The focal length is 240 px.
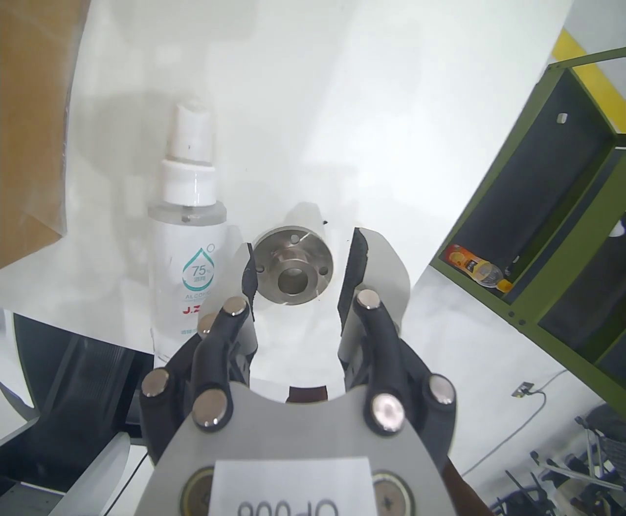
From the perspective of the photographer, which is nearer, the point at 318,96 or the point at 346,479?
the point at 346,479

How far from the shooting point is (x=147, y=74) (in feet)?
0.378

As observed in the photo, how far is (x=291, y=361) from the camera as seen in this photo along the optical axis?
0.645 feet

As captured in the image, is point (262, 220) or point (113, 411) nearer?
point (262, 220)

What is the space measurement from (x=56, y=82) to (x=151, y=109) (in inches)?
1.86

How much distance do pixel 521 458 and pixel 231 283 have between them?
9.358ft

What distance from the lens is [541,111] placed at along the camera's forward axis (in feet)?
1.902

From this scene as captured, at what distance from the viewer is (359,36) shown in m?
0.116

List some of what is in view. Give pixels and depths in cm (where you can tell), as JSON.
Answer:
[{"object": "spray bottle", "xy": [187, 243]}, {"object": "round metal flange", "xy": [293, 272], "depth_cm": 14.8}]

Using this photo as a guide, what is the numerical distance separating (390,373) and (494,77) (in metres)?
0.175

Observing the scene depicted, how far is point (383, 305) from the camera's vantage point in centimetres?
8.7

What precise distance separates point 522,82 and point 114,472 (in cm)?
89.1

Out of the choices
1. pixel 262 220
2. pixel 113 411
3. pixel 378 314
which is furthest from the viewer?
pixel 113 411

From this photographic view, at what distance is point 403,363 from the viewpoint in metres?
0.070

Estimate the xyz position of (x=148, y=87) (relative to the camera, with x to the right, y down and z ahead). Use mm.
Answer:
(-82, -85, 118)

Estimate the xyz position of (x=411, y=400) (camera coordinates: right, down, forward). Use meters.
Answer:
(0.030, 0.043, 0.064)

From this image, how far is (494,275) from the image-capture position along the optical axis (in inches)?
23.96

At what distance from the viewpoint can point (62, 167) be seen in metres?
0.128
